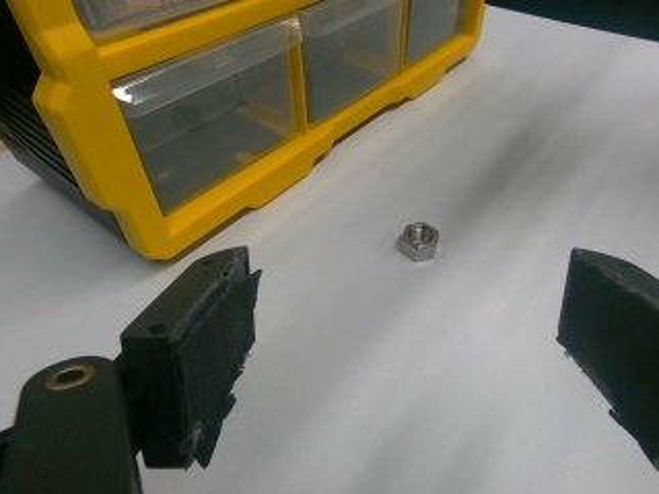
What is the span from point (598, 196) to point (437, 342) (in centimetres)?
17.4

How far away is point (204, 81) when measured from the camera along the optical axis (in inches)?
8.88

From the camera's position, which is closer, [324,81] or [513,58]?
[324,81]

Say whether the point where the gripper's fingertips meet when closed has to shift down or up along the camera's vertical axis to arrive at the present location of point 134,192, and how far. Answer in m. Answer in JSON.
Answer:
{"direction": "up", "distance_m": 0.034}

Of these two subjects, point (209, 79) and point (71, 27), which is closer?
point (71, 27)

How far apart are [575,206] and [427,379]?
17.3 centimetres

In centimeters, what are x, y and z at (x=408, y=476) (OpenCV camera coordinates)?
(3.3, 9.5, 18.2)

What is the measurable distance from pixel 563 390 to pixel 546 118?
0.844 feet

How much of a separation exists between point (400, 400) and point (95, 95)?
185 millimetres

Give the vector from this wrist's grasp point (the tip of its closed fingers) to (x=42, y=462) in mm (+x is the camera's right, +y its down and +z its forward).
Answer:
(-51, 16, -61)

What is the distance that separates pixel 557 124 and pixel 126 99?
0.327 meters

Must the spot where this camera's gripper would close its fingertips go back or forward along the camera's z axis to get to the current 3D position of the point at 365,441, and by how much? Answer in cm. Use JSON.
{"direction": "forward", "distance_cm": 8.1}

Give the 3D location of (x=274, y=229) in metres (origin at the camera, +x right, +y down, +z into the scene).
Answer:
(-0.034, -0.011, 0.288)

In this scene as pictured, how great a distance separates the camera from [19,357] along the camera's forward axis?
23.2cm

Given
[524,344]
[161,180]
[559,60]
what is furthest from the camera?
[559,60]

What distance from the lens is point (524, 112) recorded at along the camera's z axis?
379 millimetres

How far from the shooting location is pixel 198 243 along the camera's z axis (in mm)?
282

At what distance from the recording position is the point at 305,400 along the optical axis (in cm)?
20.8

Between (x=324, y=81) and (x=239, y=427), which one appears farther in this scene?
(x=324, y=81)

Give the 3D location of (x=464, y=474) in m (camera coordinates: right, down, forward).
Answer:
(0.056, 0.095, 0.181)

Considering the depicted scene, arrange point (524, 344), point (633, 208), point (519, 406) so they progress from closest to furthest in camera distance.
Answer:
point (519, 406), point (524, 344), point (633, 208)

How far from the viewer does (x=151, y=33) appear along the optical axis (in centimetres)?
20.4

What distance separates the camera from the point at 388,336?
23.0cm

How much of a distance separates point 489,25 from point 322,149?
0.332 metres

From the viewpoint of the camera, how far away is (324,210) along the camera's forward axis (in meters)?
0.298

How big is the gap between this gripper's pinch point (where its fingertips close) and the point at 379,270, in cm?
14.9

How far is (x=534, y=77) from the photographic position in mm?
424
